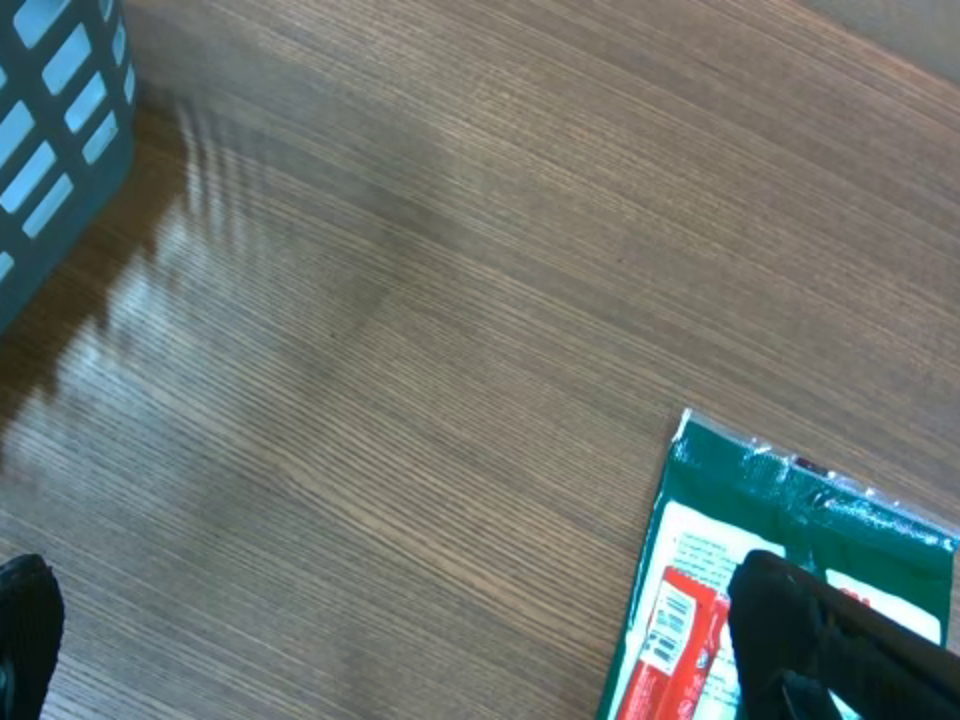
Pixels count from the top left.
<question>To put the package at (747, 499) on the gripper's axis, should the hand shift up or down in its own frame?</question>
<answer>down</answer>
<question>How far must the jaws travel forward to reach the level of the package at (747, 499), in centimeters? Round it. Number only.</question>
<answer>17</answer>
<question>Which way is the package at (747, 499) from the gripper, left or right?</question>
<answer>right</answer>
